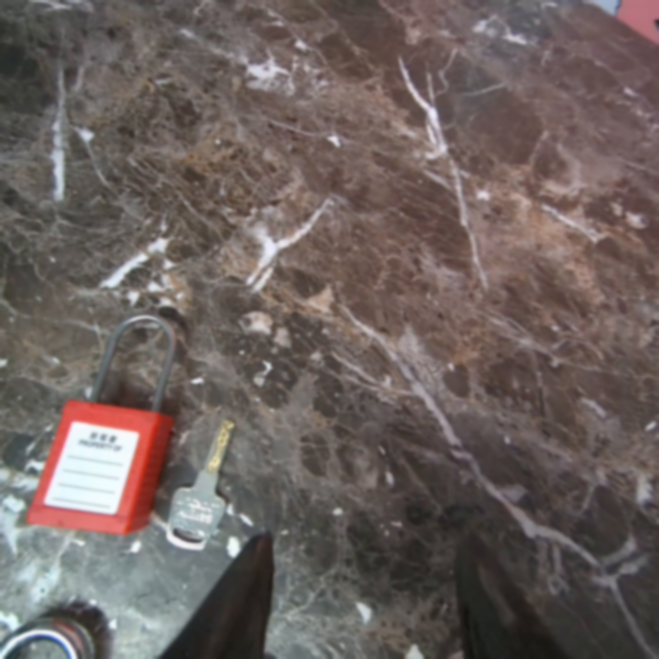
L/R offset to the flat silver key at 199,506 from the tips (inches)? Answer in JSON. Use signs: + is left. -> {"left_in": 2.8}
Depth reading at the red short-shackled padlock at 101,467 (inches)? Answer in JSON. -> {"answer_in": 5.9}
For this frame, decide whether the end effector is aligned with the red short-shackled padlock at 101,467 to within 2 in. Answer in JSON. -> {"answer": false}
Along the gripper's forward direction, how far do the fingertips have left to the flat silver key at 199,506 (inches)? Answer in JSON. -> {"answer_in": 2.3}
